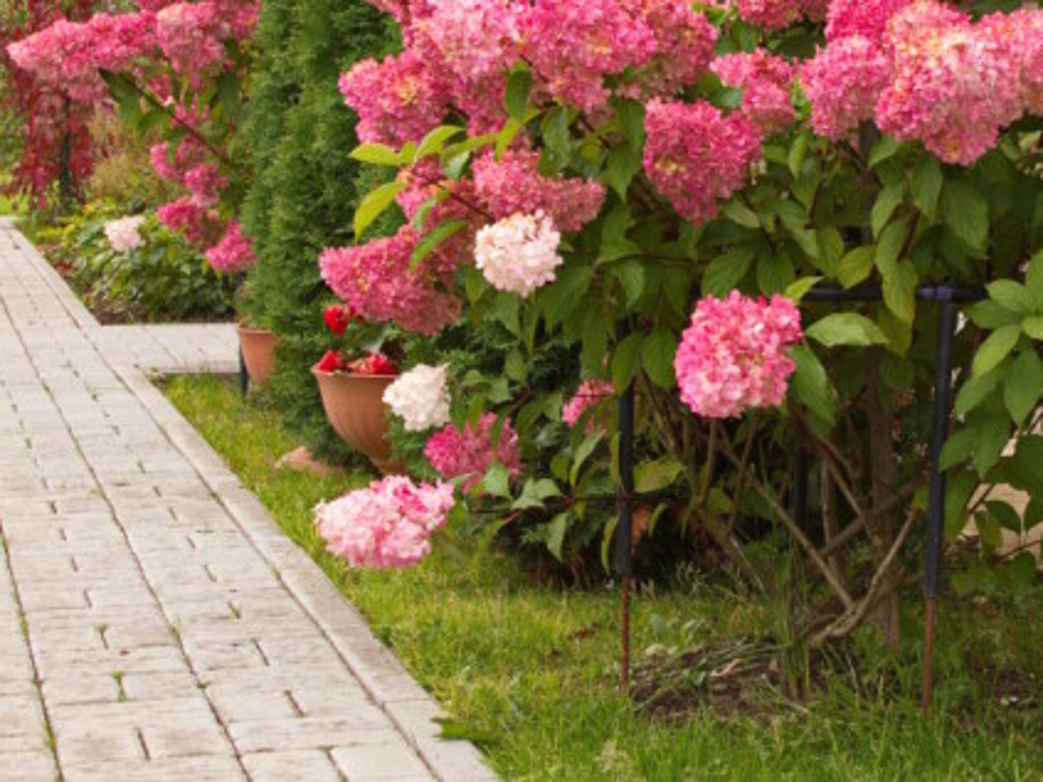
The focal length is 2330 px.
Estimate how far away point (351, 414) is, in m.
7.305
